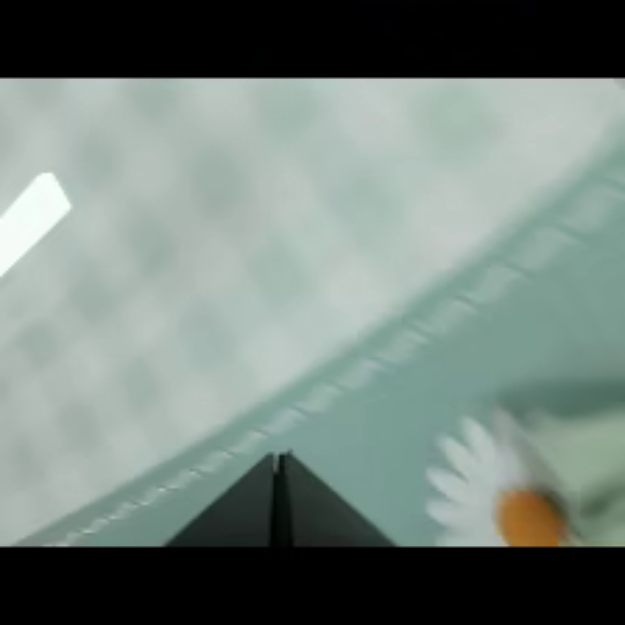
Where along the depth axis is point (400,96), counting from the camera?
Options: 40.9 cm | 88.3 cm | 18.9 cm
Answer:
40.9 cm
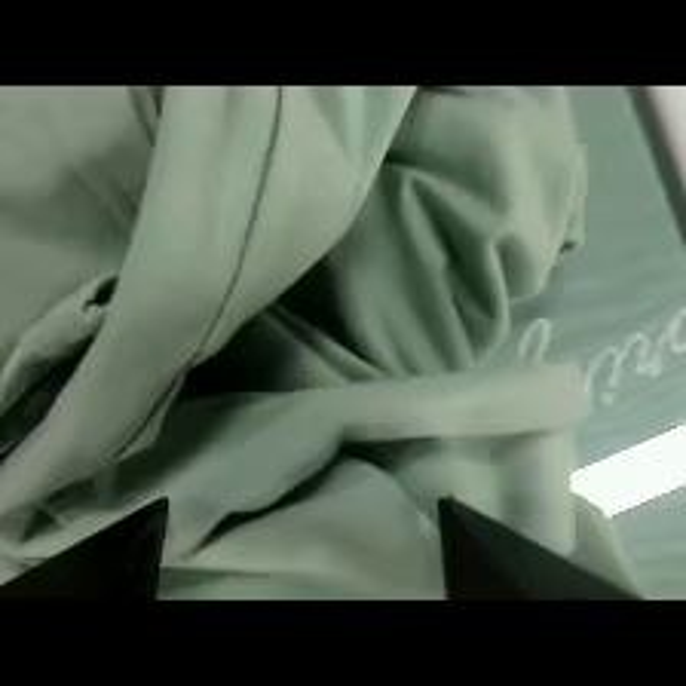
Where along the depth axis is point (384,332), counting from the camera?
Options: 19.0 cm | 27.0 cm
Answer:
27.0 cm
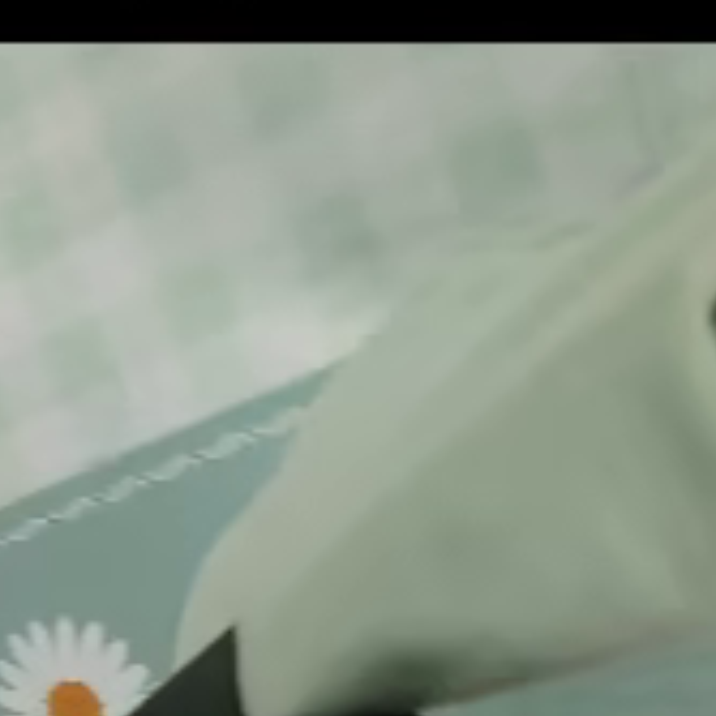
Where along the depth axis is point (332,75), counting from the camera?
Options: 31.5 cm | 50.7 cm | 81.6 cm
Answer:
50.7 cm
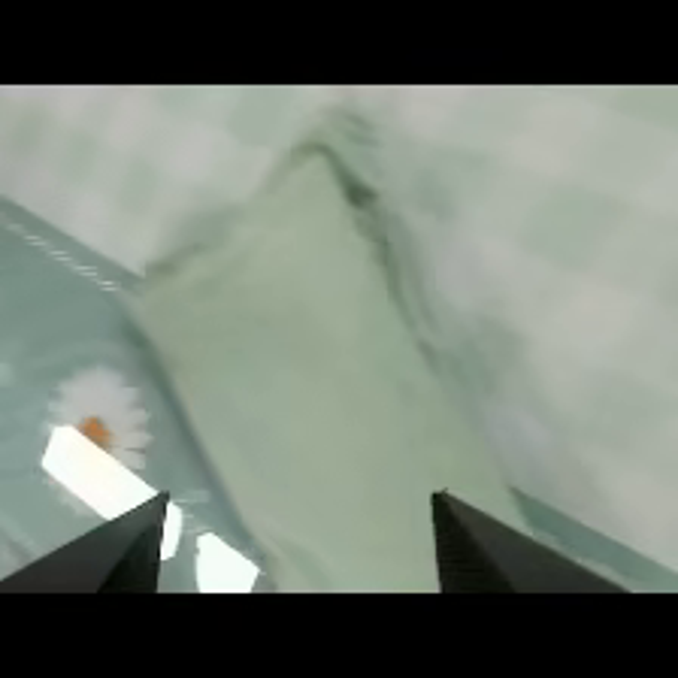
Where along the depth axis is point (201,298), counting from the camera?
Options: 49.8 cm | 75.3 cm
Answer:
49.8 cm
